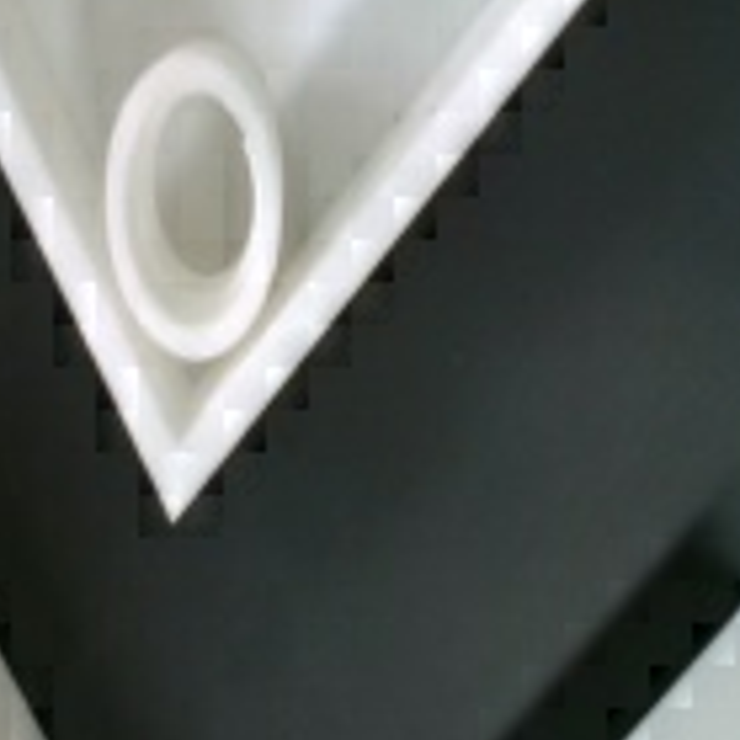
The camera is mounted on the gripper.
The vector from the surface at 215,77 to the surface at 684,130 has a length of 10.3 centimetres.
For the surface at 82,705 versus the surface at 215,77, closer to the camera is the surface at 215,77.
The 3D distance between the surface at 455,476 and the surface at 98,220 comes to 8.7 centimetres.
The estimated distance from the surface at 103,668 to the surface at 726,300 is 15.3 centimetres.
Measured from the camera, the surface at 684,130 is 19.2 centimetres away.
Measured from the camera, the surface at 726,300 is 19.9 centimetres away.
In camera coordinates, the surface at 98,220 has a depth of 18.0 centimetres.
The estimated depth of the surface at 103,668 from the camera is 19.7 centimetres.
